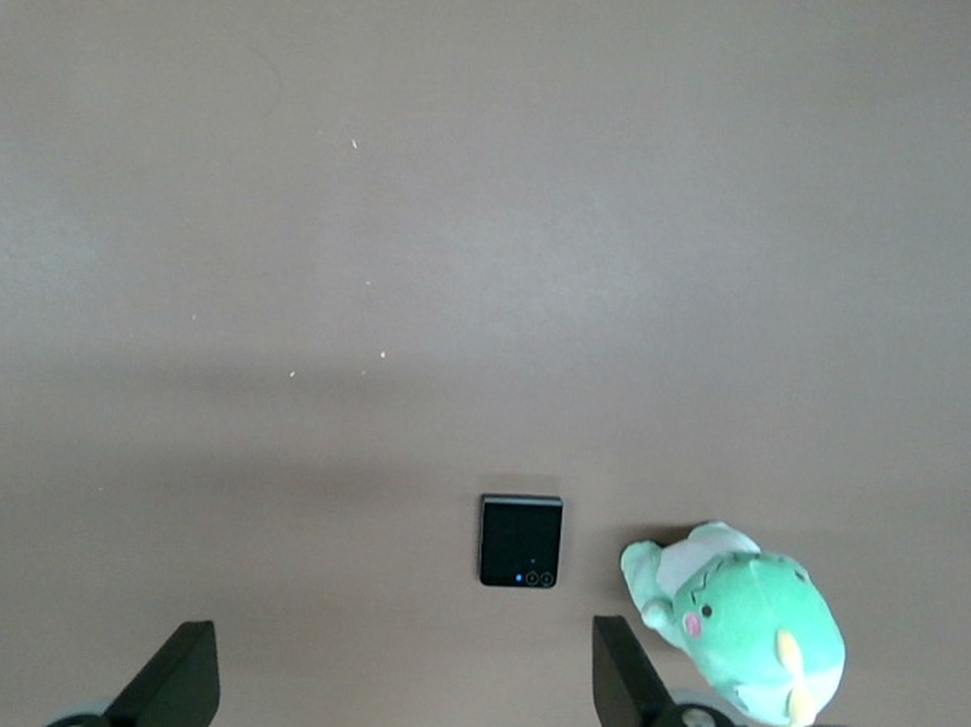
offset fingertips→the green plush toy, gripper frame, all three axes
Move 202 mm right, 120 mm down and 229 mm forward.

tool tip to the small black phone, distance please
421 mm in a straight line.

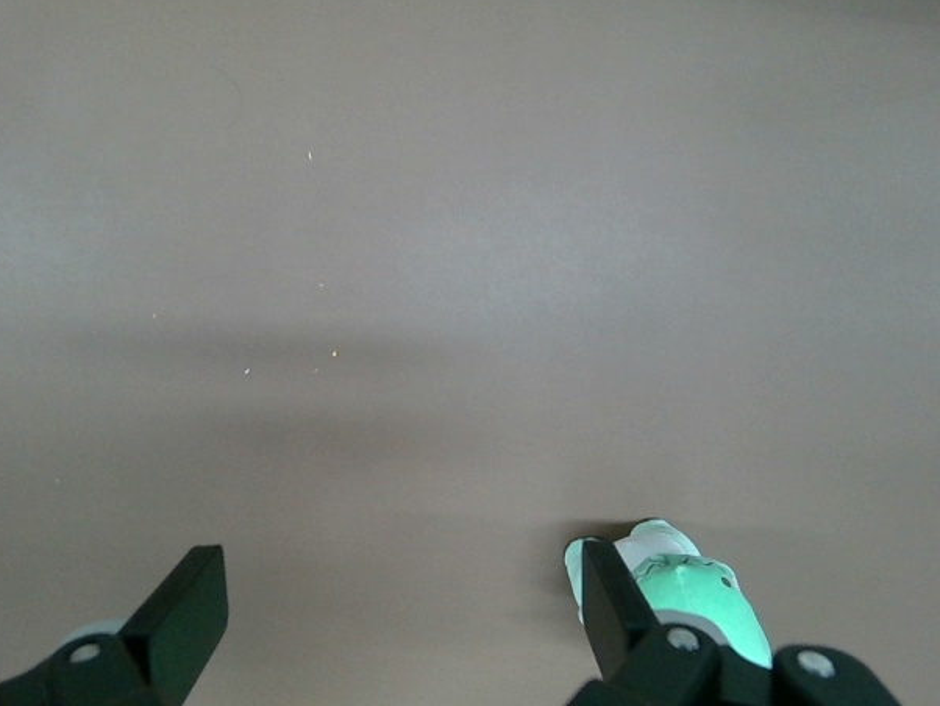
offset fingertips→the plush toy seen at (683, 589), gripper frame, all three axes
Move 172 mm right, 138 mm down and 220 mm forward.

